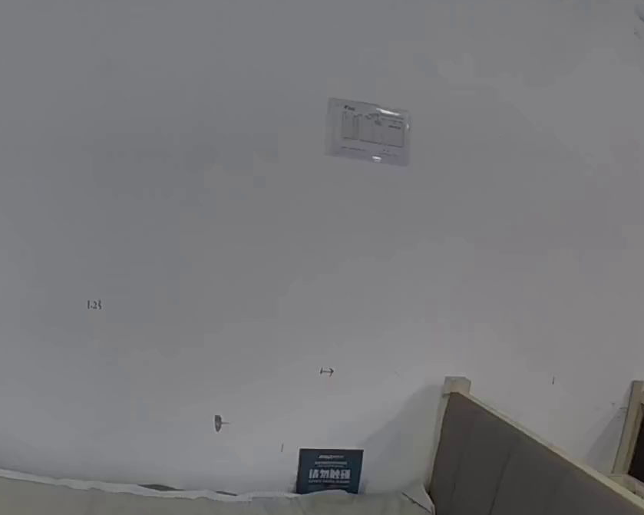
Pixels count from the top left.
Question: Would you say the surface at (372,133) is behind the surface at (71,235), depth-wise, from the camera's view?
Answer: yep

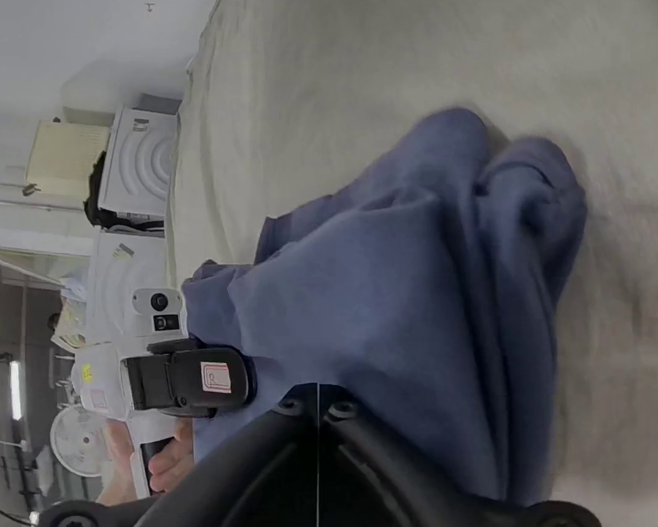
Question: Would you say the surface at (450,317) is behind the surface at (139,346), depth-wise, from the camera's view?
Answer: nope

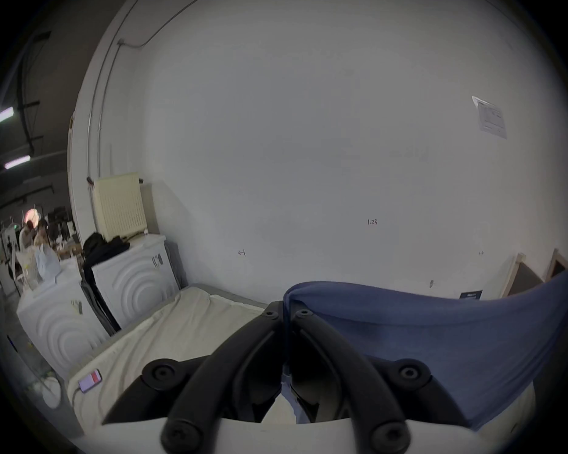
Question: Would you say the surface at (177,254) is behind the surface at (418,164), depth-wise, from the camera's view?
Answer: yep

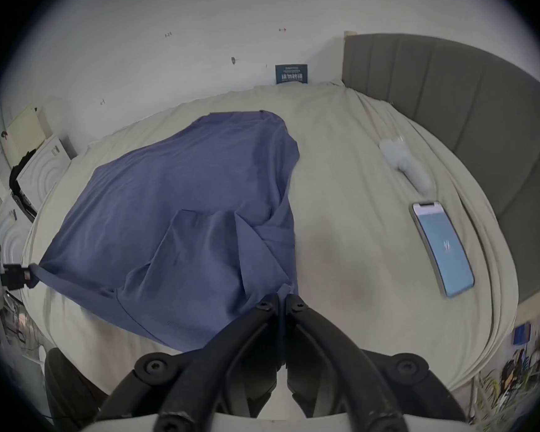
Question: Would you say the surface at (241,71) is behind the surface at (365,226), depth-wise, from the camera's view?
Answer: yep

